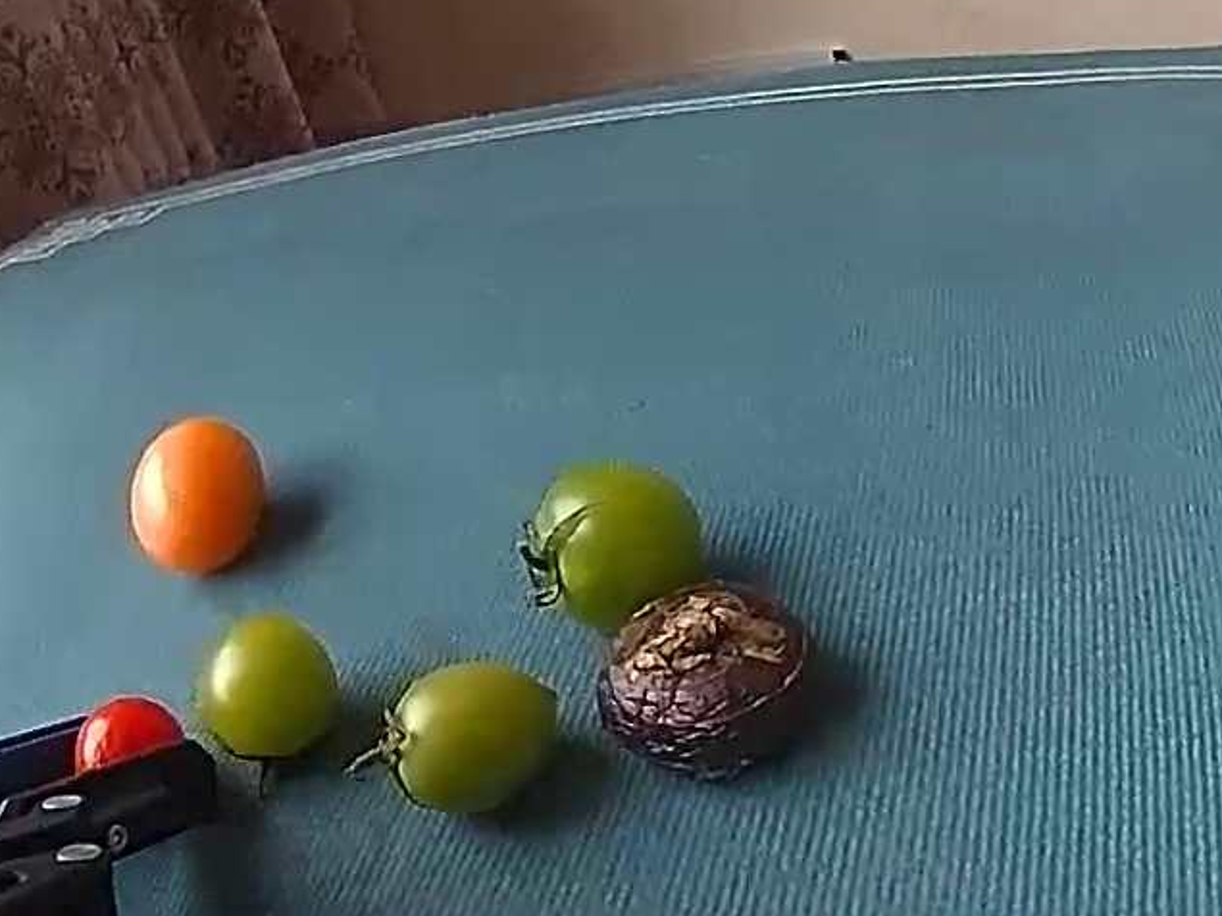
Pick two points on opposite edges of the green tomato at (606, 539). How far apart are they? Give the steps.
Actual span: about 3.5 cm
Edges: (534, 583), (684, 492)
Span in pixels = sqrt((684 - 534)^2 + (583 - 492)^2) = 175 px
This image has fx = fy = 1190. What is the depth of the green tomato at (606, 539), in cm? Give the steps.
Depth = focal length * actual span / span in pixels = 1190 * 3.5 / 175 = 23.8 cm
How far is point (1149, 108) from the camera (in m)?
0.390
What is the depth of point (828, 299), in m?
0.334
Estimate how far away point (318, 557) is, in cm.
29.9
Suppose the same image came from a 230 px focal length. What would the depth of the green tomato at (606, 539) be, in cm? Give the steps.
Depth = focal length * actual span / span in pixels = 230 * 3.5 / 175 = 4.6 cm
